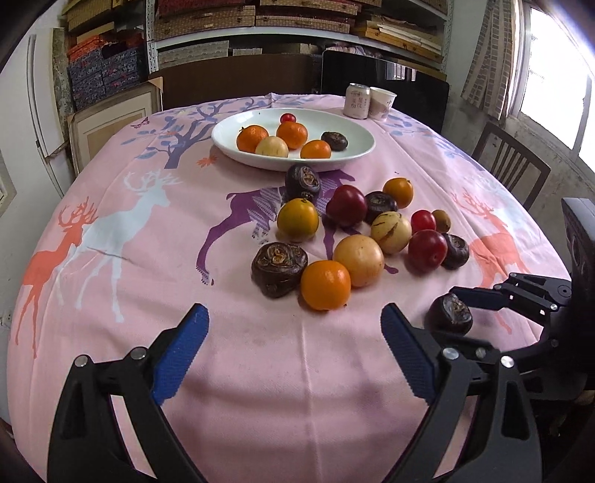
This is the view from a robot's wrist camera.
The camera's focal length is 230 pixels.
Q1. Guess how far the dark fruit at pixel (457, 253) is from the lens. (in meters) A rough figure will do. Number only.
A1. 0.19

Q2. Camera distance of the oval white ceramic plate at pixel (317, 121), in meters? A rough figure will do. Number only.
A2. 0.41

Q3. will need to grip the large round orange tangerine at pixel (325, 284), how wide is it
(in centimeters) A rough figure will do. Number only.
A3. 4

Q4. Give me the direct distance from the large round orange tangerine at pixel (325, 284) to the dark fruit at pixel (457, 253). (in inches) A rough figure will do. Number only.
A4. 6

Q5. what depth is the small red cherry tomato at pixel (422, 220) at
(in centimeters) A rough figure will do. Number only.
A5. 22

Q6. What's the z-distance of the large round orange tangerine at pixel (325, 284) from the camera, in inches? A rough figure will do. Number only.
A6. 6

